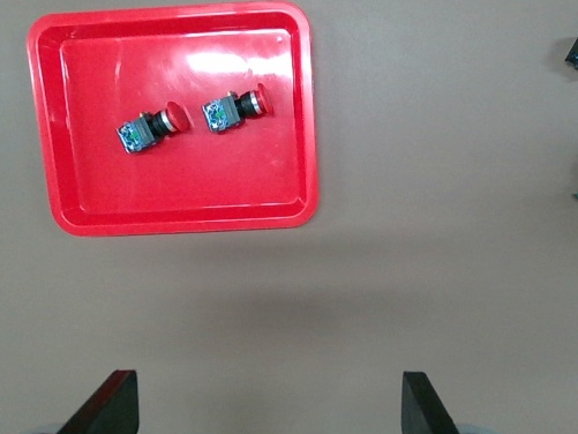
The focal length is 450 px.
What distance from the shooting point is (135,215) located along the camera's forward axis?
587 mm

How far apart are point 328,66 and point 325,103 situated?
1.74 inches

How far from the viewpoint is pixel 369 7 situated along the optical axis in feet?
1.73

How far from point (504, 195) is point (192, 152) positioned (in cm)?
40.5

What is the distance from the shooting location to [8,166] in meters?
0.58

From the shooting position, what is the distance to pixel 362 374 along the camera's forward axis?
62.4 cm

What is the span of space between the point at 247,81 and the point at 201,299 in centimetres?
29.3

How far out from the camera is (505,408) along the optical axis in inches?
24.62

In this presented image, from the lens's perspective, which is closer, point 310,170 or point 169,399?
point 310,170

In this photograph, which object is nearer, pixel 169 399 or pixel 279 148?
pixel 279 148

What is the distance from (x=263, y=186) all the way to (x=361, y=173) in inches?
4.98

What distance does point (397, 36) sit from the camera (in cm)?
53.4

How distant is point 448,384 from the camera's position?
2.039 feet

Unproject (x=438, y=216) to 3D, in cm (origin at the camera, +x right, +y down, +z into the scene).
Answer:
(19.5, -0.1, 57.6)

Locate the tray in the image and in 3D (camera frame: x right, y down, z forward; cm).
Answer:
(175, 216), at (-14.5, -0.1, 57.9)

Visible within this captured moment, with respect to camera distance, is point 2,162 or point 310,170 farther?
point 2,162

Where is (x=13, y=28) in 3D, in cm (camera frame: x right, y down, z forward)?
(-33.8, -23.2, 55.0)

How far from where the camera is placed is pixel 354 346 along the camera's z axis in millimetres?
616
